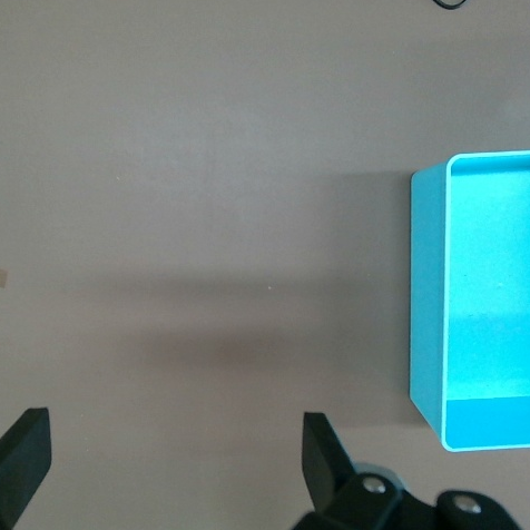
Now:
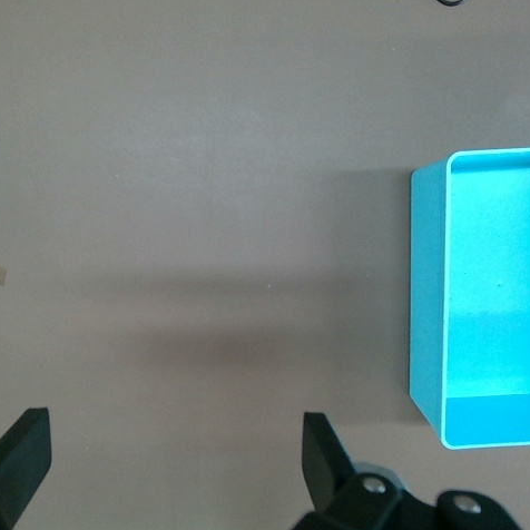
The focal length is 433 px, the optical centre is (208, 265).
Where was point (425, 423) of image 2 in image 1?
[426, 425]
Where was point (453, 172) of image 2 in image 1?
[453, 174]
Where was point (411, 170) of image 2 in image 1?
[411, 173]
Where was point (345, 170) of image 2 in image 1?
[345, 173]
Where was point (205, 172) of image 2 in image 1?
[205, 174]
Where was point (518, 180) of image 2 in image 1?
[518, 183]
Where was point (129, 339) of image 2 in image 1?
[130, 341]
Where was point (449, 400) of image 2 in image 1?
[449, 402]
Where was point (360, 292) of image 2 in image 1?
[360, 294]
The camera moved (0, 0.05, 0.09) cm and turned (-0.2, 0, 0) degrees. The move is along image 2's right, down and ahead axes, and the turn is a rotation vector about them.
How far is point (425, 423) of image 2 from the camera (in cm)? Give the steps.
Match in image 1: (426, 425)
Lens distortion: small
Without the rotation = (426, 425) rotated by (0.2, 0, 0) degrees = (426, 423)
Disparity in x = 426 - 425 = 1 px, too small to triangulate
Depth ≈ 57.3 cm
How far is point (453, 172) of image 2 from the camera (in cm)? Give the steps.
Match in image 1: (453, 174)
Lens distortion: small
Without the rotation = (453, 174) rotated by (0.2, 0, 0) degrees = (453, 172)
Disparity in x = 453 - 453 = 0 px, too small to triangulate
Depth ≈ 52.6 cm
